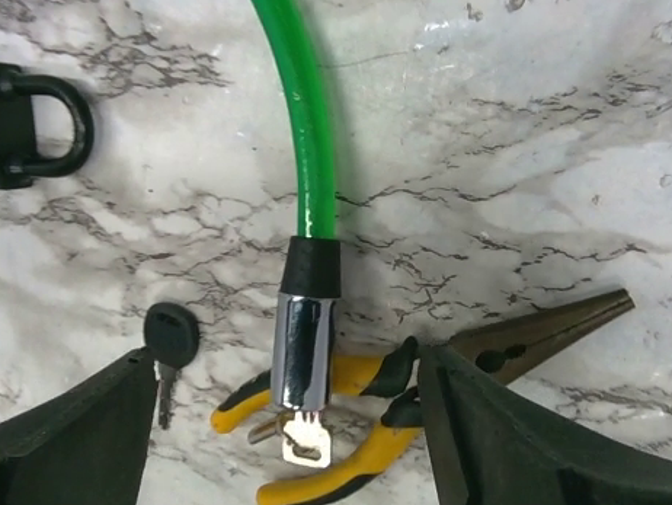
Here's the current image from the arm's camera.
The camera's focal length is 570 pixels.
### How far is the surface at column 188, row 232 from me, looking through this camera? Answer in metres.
0.233 metres

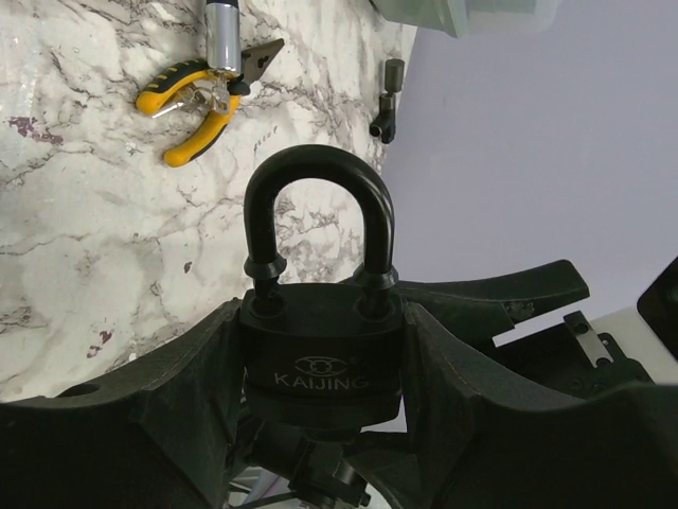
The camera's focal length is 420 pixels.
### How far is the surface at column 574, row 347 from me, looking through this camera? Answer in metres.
0.195 metres

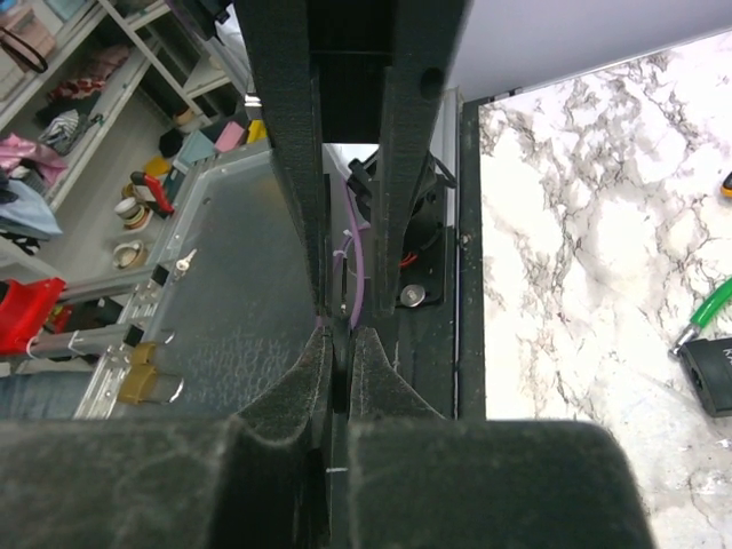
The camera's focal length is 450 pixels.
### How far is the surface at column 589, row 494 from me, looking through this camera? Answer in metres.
0.032 metres

